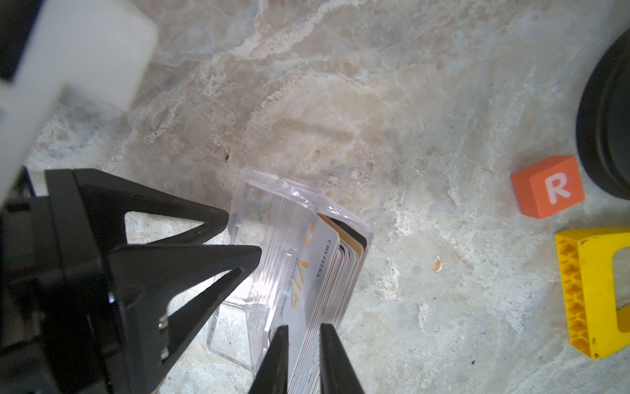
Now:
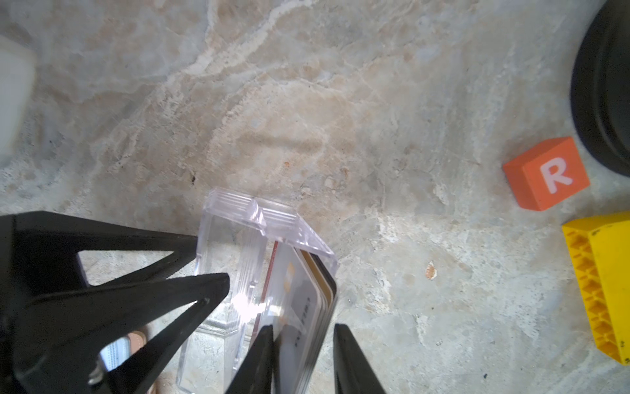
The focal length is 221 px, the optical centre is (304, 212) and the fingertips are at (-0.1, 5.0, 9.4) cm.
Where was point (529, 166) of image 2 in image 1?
[535, 178]
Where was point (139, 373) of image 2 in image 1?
[184, 328]
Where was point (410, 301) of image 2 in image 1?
[416, 290]
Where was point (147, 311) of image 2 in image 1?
[205, 270]
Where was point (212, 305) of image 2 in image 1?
[245, 274]
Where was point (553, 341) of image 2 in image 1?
[535, 336]
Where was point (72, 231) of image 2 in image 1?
[126, 192]
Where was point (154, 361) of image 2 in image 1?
[195, 320]
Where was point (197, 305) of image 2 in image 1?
[231, 273]
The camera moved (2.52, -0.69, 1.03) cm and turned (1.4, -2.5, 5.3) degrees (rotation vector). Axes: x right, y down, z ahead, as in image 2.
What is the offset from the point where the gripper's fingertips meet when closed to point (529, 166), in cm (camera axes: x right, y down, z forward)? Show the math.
Same point in image 1: (535, 178)
Lens distortion: small
Without the rotation = (535, 178) rotated by (-1.4, 2.5, -5.3) degrees = (551, 159)
Disparity in x = 551 - 529 = 22 px
Pixels from centre = 551 - 304 = 247 px
Depth = (focal length · move right - pixels from centre · move ahead) / disparity = (221 · 2.52 - 247 · 1.03) / 22 = (556.92 - 254.41) / 22 = 302.51 / 22 = 13.8 cm
Right of the camera ≈ 14.1 cm
Down from the camera ≈ -2.7 cm
Offset = (right, down, depth) - fingertips = (14.1, -2.7, 13.8) - (-0.1, 5.0, 9.4) = (14.2, -7.7, 4.4) cm
Between the fingers? no
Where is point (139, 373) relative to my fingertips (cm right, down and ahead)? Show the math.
Same point in image 1: (184, 328)
Lens distortion: small
Without the rotation = (184, 328) rotated by (-1.4, 2.5, -5.3) degrees = (206, 343)
Disparity in x = 206 - 139 = 67 px
Pixels from centre = 206 - 304 = -98 px
Depth = (focal length · move right - pixels from centre · move ahead) / disparity = (221 · 2.52 - (-98) · 1.03) / 67 = (556.92 - (-100.94)) / 67 = 657.86 / 67 = 9.8 cm
Right of the camera ≈ -7.3 cm
Down from the camera ≈ 6.7 cm
Offset = (right, down, depth) - fingertips = (-7.3, 6.7, 9.8) - (-0.1, 5.0, 9.4) = (-7.2, 1.7, 0.4) cm
Between the fingers? no
